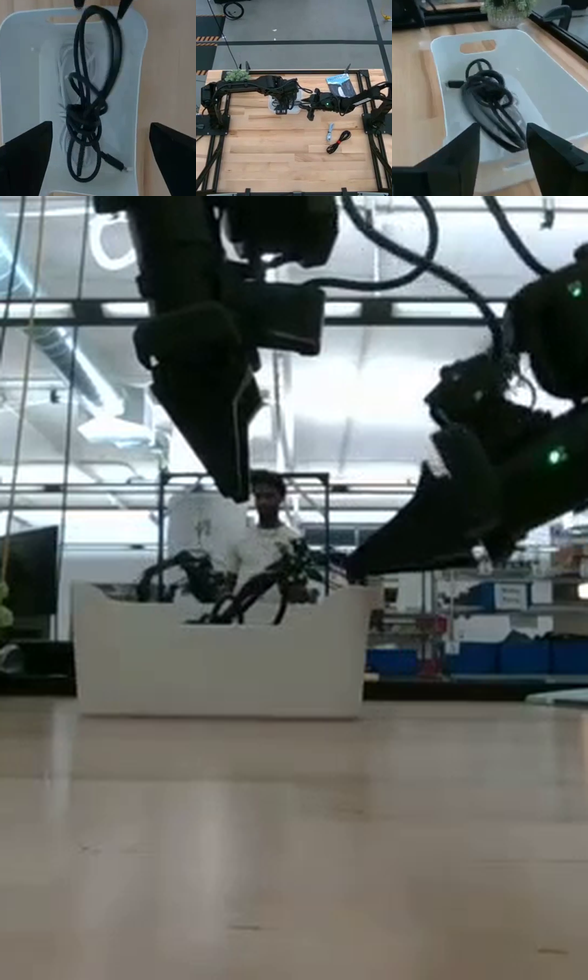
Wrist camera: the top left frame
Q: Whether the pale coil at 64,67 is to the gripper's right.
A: no
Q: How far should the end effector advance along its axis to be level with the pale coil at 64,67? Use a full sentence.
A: In the gripper's forward direction, the gap from the tips to the pale coil at 64,67 measures 15 centimeters.
